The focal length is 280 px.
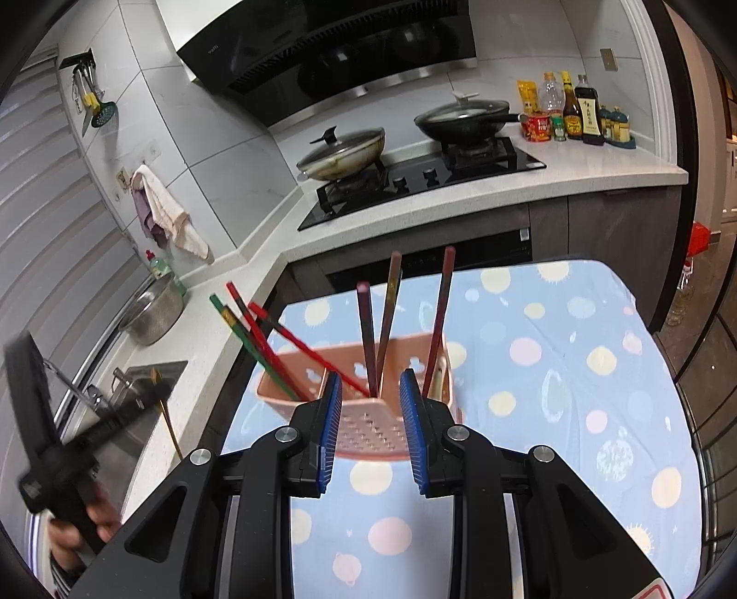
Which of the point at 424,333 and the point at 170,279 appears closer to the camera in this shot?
the point at 424,333

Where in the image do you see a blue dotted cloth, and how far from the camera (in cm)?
[553, 369], 30.8 cm

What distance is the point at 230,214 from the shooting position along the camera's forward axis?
77.6 cm

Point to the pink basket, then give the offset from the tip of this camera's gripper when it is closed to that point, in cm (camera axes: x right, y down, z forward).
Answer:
(369,433), offset (-0.2, 8.6, 13.5)

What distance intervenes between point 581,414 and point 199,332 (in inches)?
29.94

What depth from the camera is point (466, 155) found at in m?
0.78

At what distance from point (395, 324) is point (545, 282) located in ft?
0.87

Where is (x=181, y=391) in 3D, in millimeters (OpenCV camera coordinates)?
(-375, 162, 461)

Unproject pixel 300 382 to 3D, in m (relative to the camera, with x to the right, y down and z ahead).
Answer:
(-0.081, 0.084, 0.315)

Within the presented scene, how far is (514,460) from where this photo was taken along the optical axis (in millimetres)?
68

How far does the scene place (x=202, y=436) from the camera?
0.42 m

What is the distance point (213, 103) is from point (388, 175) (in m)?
0.71

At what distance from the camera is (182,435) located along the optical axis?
0.37 metres

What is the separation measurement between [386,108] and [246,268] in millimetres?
827

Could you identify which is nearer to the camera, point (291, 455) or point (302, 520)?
point (291, 455)

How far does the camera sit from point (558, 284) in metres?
0.40

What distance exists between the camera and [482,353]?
37.2 centimetres

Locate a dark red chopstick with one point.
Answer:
(367,341)

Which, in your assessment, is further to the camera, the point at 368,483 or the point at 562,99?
the point at 562,99

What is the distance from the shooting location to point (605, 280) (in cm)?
36.1
